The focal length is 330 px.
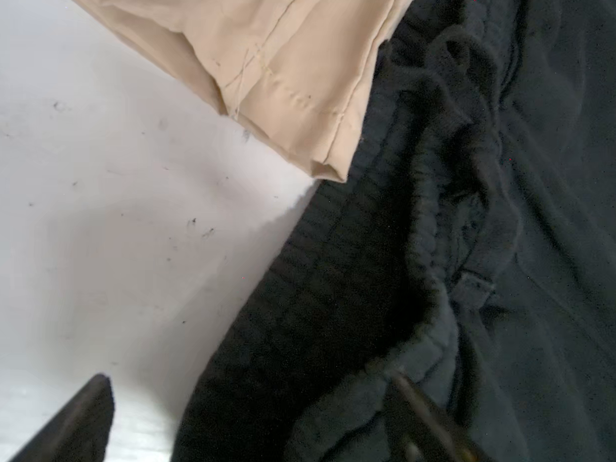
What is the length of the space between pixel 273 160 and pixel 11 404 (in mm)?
123

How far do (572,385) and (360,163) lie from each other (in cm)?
16.6

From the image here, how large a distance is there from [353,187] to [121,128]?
101mm

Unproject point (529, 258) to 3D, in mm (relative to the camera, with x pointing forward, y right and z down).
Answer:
(210, 117, 12)

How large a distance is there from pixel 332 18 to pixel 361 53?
2.1 centimetres

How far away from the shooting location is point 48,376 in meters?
0.102

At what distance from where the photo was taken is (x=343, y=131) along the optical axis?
0.142 m

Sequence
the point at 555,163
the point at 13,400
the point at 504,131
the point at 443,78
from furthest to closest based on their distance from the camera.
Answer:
the point at 555,163, the point at 504,131, the point at 443,78, the point at 13,400

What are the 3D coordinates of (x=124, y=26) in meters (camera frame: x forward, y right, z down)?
(0.107, -0.067, -0.070)

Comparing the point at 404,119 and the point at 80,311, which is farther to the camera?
the point at 404,119

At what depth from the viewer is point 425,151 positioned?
16.3cm

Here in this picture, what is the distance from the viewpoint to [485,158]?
163 millimetres

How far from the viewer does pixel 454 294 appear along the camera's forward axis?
16.9cm

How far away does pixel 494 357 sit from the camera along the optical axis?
0.189 meters

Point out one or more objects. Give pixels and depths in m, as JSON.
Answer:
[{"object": "black waistband", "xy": [416, 217], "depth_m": 0.155}]

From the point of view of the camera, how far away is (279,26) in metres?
0.129

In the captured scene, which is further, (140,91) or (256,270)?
(256,270)

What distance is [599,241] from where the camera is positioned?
22.0cm
